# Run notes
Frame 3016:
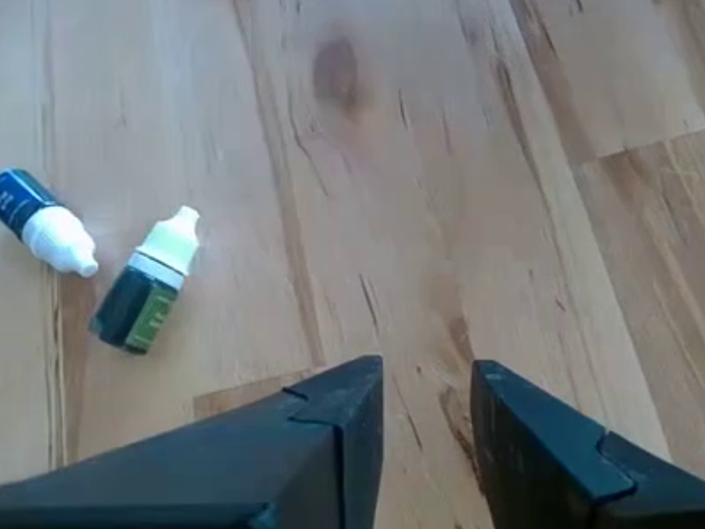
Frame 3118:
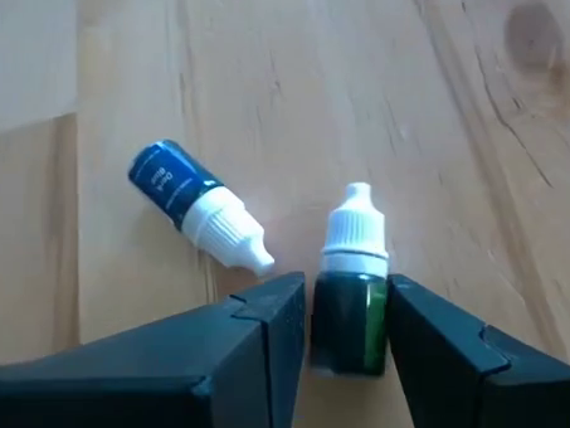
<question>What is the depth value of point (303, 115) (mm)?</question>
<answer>approximately 131 millimetres</answer>
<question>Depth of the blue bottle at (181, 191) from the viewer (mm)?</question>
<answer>approximately 111 millimetres</answer>
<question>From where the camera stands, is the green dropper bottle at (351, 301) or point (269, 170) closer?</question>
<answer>the green dropper bottle at (351, 301)</answer>
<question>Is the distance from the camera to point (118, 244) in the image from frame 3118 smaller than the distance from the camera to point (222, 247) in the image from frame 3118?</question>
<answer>no</answer>
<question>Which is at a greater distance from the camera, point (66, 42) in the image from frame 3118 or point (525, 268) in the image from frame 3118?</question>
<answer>point (66, 42) in the image from frame 3118</answer>
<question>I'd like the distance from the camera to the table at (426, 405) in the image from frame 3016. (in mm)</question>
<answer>approximately 168 millimetres</answer>
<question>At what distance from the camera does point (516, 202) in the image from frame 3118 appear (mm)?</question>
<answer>approximately 110 millimetres</answer>
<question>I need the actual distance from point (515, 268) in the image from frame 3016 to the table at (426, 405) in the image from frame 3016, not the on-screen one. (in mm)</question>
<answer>approximately 50 millimetres</answer>
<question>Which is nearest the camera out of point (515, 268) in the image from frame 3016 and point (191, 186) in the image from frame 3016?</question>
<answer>point (515, 268) in the image from frame 3016</answer>
